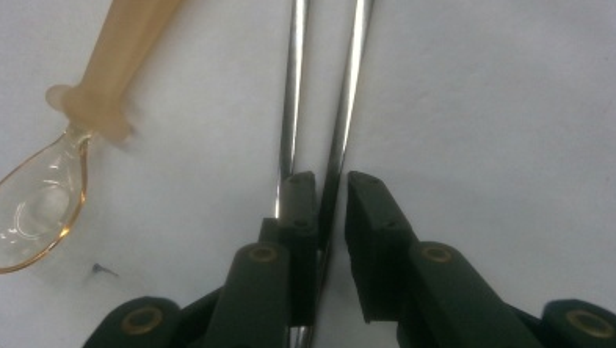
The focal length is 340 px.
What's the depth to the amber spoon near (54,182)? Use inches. ~4.5 in
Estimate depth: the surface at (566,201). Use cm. ~11.0 cm
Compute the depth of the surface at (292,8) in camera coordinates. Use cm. ~11.1 cm
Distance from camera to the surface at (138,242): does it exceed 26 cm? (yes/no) no
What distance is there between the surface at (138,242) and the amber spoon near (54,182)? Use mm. ~36 mm
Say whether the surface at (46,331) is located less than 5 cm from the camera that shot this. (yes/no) no
